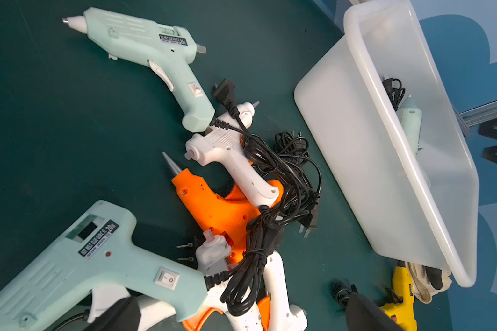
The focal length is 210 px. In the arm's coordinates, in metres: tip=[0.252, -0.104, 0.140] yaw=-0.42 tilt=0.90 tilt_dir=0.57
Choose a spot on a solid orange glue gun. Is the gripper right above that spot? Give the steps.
Solid orange glue gun: at (224, 214)
Where the gripper would land: (186, 274)
Error right in the image ~ 0.044 m
Error up in the image ~ 0.044 m
Image right, in the arm's axes = (cos(yaw), sin(yaw)) = (cos(-0.42), sin(-0.42)) = (0.913, -0.408)
Image up, in the arm's axes = (-sin(yaw), cos(yaw)) = (0.408, 0.913)
Move = error right * image right + error up * image up = 0.044 * (0.913, -0.408) + 0.044 * (0.408, 0.913) = (0.058, 0.022) m
New position = tip + move = (0.252, -0.104) + (0.058, 0.022) = (0.310, -0.082) m
Distance to move = sqrt(0.058**2 + 0.022**2) = 0.062 m
Lined up (within 0.02 m)? 0.062 >= 0.02, so no
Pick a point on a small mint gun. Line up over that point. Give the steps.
Small mint gun: at (158, 46)
Where the gripper would land: (186, 274)
Error right in the image ~ -0.031 m
Error up in the image ~ 0.185 m
Image right, in the arm's axes = (cos(yaw), sin(yaw)) = (cos(-0.42), sin(-0.42)) = (0.913, -0.408)
Image up, in the arm's axes = (-sin(yaw), cos(yaw)) = (0.408, 0.913)
Move = error right * image right + error up * image up = -0.031 * (0.913, -0.408) + 0.185 * (0.408, 0.913) = (0.047, 0.182) m
New position = tip + move = (0.252, -0.104) + (0.047, 0.182) = (0.299, 0.078) m
Distance to move = sqrt(0.047**2 + 0.182**2) = 0.188 m
Lined up already (within 0.02 m)? 0.188 >= 0.02, so no
